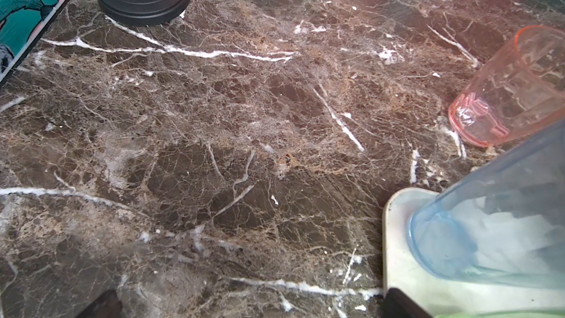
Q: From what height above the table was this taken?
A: The camera is at 24 centimeters.
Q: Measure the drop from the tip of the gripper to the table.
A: I'd estimate 13 centimeters.
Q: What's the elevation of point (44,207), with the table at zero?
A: Its height is 0 centimeters.
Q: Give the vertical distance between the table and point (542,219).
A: Its height is 12 centimeters.
